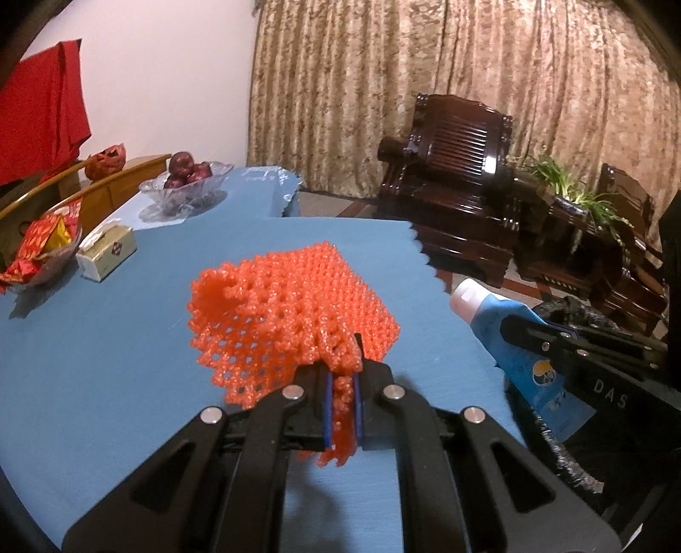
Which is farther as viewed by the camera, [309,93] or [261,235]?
[309,93]

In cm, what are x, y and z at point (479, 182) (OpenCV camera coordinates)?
(91.8, -65.0, 150.3)

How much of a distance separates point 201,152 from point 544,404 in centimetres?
232.3

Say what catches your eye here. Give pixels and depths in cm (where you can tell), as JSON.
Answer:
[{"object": "blue tablecloth", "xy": [107, 340]}, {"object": "tissue box", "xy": [107, 250]}, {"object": "tube", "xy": [511, 359], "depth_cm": 14.0}, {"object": "glass fruit bowl", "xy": [187, 182]}, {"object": "orange foam net", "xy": [294, 306]}]

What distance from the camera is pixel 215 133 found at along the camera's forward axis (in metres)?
1.779

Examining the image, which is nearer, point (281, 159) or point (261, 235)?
point (261, 235)

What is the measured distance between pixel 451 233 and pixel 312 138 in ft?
4.938

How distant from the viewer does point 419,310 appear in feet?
1.103

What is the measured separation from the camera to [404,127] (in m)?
1.722

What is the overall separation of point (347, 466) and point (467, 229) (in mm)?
1273

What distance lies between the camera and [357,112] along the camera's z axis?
1816mm

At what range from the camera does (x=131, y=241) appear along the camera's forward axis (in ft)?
1.273

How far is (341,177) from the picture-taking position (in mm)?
2164

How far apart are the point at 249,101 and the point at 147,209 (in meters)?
2.075

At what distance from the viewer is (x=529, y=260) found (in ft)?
4.316

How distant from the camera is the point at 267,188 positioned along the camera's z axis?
728 millimetres

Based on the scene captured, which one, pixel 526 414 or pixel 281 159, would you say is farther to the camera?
pixel 281 159

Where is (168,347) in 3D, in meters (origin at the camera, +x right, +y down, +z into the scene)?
(-0.202, 0.079, 0.249)
